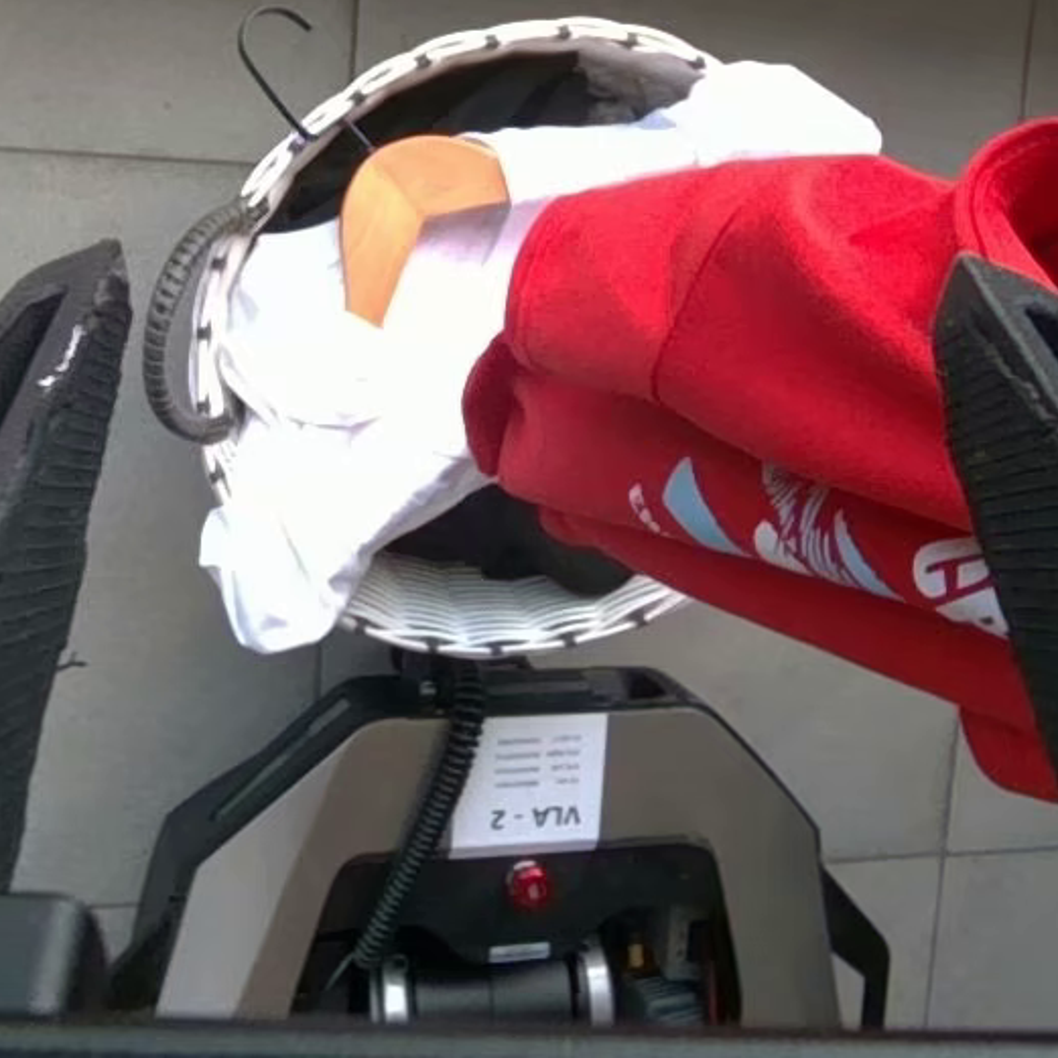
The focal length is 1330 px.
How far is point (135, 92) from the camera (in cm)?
105.0
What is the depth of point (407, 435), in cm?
74.0
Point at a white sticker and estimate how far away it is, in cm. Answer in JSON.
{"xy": [526, 786], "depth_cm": 89.1}
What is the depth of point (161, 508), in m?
1.079
